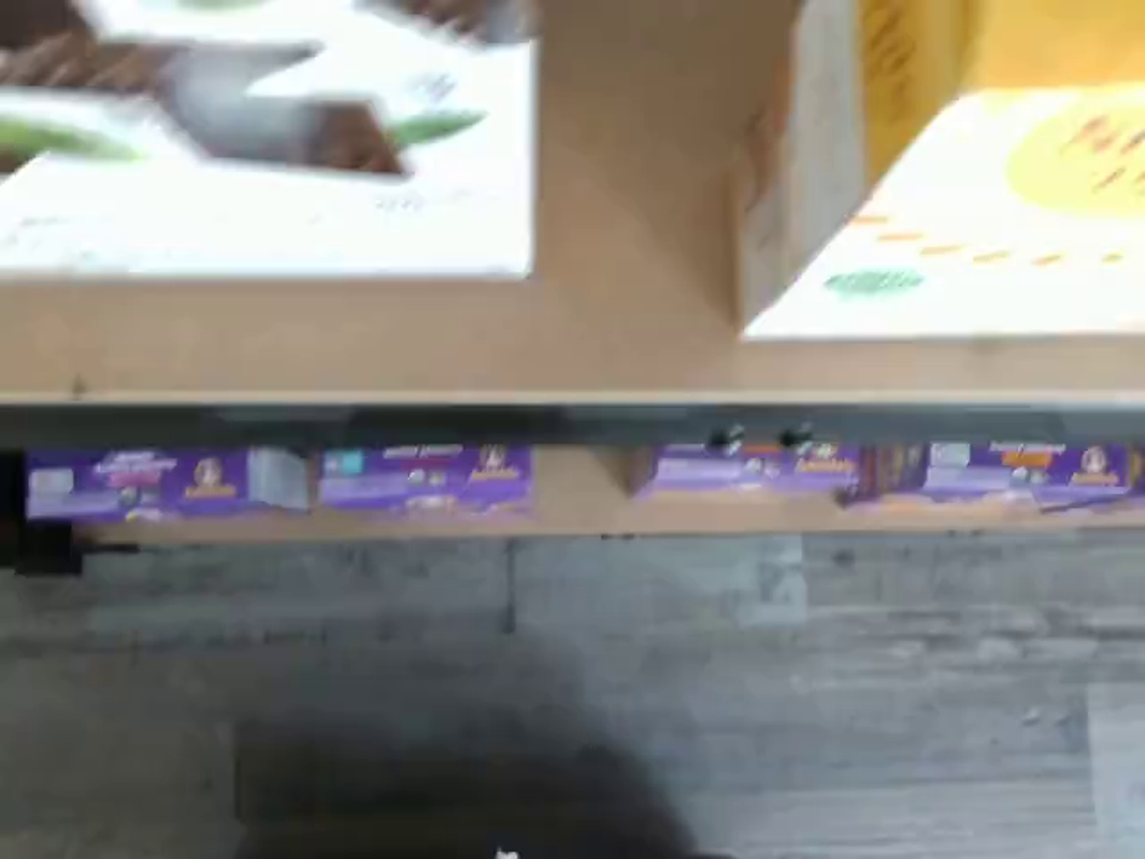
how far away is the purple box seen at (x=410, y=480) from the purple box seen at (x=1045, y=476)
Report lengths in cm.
I get 42.2 cm.
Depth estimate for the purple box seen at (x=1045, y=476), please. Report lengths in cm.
72.6 cm or so.
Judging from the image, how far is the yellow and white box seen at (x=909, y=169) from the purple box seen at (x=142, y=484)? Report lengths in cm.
That's roughly 63.5 cm.
